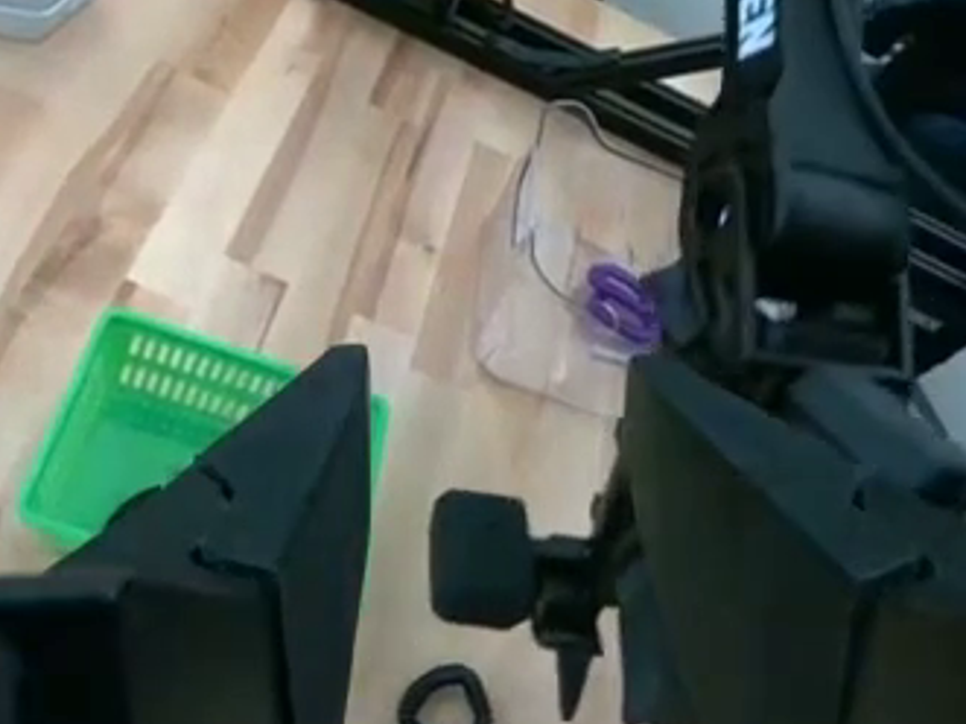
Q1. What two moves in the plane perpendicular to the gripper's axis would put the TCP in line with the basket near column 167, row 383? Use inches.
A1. Move the gripper 5.9 in left and 7.8 in down.

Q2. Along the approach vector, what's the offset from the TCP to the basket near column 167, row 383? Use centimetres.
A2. Approx. 35.4 cm.

